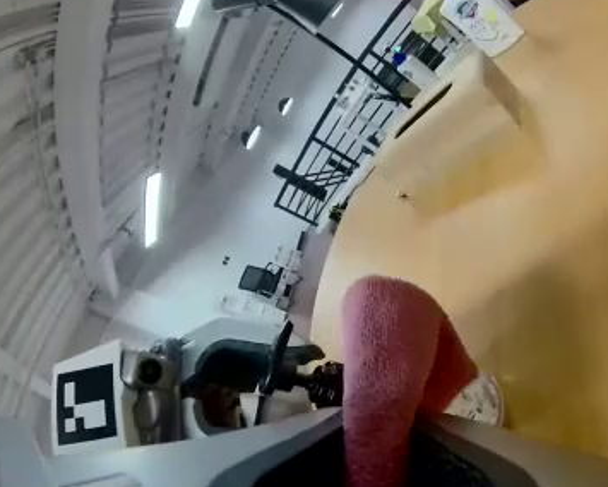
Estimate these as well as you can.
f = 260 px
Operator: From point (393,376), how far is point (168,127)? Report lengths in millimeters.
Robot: 4469 millimeters
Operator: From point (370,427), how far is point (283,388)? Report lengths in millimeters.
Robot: 91 millimeters
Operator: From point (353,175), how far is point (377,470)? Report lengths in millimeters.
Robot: 3800 millimeters
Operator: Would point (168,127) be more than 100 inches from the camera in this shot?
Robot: Yes
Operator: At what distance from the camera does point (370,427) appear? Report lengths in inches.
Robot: 2.8 inches
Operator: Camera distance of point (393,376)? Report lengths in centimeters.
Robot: 7.8 centimeters
